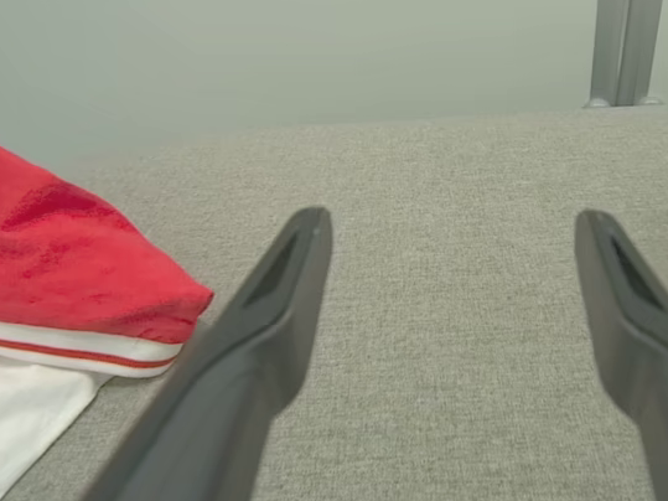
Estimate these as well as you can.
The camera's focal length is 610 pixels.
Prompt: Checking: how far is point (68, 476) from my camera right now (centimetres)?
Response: 25.1 cm.

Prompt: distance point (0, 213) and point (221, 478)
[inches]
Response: 9.5 in.

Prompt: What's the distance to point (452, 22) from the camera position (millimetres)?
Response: 675 mm.

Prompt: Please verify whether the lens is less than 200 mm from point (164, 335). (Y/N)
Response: N.

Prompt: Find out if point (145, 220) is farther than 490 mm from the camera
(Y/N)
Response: N.

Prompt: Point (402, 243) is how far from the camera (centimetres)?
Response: 32.0 cm.

